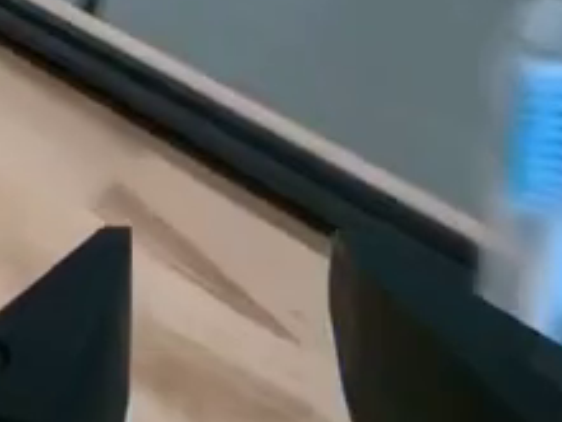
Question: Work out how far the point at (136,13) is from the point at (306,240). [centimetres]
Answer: 149.2 centimetres.

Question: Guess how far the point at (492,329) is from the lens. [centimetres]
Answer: 8.1 centimetres.

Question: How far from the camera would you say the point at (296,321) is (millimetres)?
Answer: 317 millimetres.

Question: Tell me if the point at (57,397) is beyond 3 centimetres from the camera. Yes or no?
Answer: Yes.

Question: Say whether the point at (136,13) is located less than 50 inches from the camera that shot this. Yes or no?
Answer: No.

